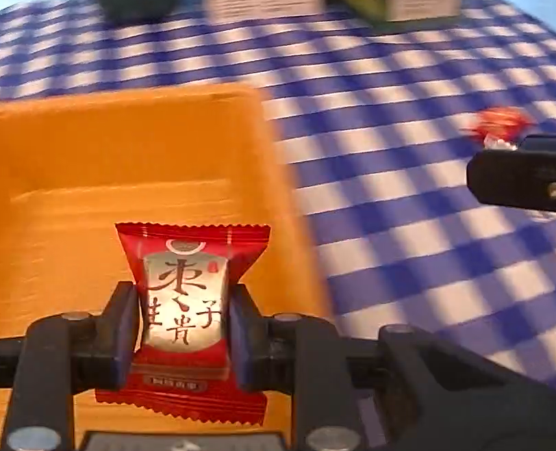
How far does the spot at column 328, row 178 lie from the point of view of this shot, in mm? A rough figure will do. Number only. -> 371
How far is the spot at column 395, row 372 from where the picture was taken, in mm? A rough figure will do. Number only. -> 88
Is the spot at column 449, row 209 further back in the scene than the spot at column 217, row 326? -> yes
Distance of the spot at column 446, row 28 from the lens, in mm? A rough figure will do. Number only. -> 561
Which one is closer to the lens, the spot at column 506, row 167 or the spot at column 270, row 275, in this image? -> spot at column 506, row 167
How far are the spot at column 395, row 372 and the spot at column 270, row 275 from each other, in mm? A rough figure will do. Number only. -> 168
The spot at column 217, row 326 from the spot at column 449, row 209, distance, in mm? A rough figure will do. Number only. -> 256
